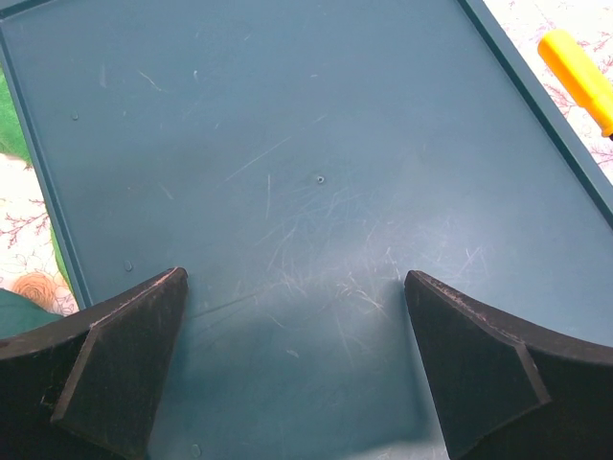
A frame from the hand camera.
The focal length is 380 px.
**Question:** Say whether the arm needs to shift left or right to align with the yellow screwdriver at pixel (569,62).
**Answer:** right

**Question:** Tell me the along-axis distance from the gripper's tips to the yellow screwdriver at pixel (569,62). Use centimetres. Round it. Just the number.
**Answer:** 16

